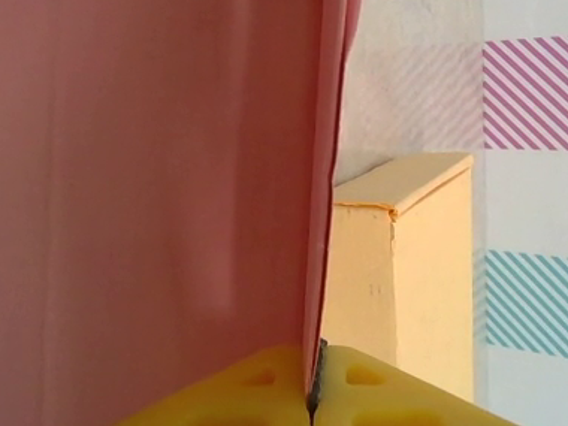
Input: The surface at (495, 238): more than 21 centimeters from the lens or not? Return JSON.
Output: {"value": true}
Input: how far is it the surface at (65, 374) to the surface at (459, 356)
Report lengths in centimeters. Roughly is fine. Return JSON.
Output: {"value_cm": 23}
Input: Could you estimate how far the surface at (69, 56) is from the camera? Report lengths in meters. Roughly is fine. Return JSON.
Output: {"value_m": 0.12}
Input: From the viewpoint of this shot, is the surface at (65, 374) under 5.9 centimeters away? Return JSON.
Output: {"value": false}
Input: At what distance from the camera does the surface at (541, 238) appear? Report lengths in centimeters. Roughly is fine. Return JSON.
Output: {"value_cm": 48}
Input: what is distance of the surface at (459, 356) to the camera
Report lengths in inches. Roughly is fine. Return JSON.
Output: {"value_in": 12}
